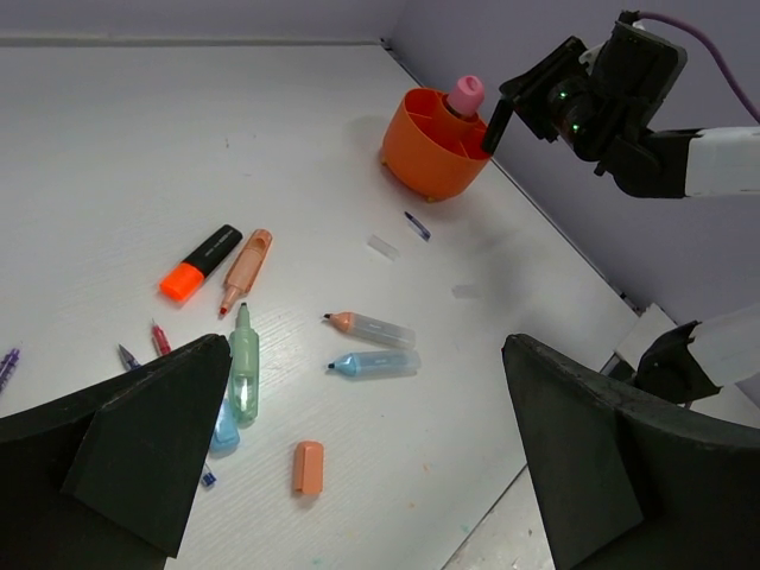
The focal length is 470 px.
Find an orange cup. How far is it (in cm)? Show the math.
Position in the image: (431, 147)
Opposite edges: (393, 119), (478, 173)
Size in the image = √((478 − 393)² + (173 − 119)²) = 101 px
Real size ≈ 13.6 cm
Distance = focal length × real size ÷ size in the image = 470 × 13.6 ÷ 101 = 63.3 cm
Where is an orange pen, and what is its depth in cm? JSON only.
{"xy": [239, 282], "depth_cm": 44.6}
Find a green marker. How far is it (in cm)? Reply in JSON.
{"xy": [244, 339], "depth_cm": 41.3}
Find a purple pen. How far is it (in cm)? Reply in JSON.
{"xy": [8, 362], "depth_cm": 33.2}
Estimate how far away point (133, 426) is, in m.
0.091
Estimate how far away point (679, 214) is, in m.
0.714
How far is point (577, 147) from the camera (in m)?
0.483
